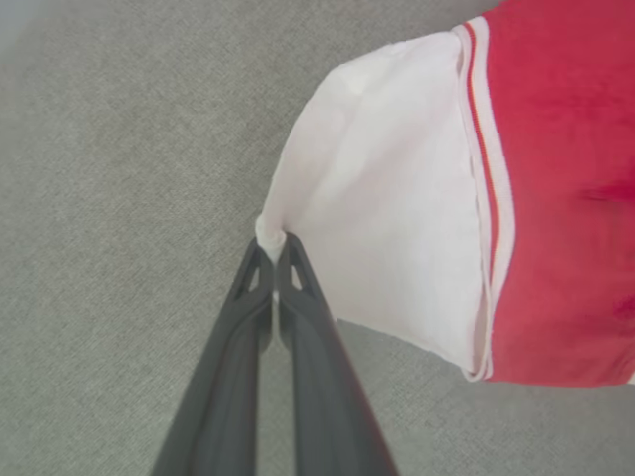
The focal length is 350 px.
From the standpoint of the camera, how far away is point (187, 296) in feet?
0.65

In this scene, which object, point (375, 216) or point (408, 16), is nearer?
point (375, 216)

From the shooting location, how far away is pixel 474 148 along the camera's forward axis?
18.6cm

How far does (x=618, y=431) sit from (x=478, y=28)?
0.25 metres

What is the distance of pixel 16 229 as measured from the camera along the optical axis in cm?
20.2

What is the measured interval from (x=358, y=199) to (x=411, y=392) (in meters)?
0.11

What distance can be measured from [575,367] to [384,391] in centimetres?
10.0

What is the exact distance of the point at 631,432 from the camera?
0.22 m

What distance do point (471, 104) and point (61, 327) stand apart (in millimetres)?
265

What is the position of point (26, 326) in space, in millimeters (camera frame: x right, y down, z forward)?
(-178, 55, 198)

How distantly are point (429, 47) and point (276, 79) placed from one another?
0.284 feet

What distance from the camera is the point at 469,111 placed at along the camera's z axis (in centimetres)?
18.6

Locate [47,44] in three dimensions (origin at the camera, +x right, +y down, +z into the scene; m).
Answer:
(-0.183, -0.131, 0.212)

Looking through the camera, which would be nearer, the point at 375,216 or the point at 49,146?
the point at 375,216

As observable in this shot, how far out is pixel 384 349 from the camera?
0.652ft

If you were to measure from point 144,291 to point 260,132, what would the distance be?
0.12 m

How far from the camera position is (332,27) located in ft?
0.66

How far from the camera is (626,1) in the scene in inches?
7.02

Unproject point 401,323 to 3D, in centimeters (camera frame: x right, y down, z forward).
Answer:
(4.3, 4.4, 18.8)

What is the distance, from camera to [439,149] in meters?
0.19
